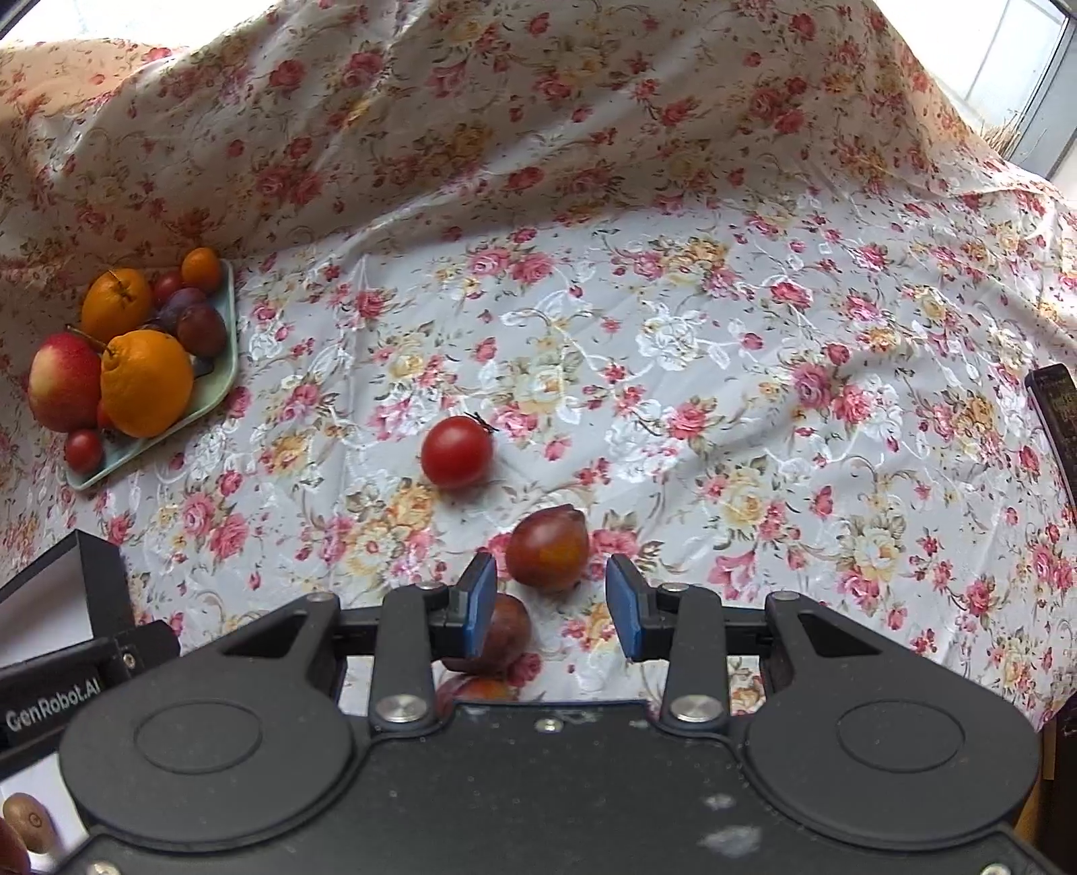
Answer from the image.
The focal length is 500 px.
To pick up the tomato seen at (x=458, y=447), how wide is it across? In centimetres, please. 3 cm
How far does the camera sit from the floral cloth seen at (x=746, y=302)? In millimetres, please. 285 mm
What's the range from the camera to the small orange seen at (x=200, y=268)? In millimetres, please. 278 mm
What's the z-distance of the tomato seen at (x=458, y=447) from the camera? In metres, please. 0.22 m
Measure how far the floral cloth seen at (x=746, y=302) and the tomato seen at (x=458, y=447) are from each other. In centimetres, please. 19 cm
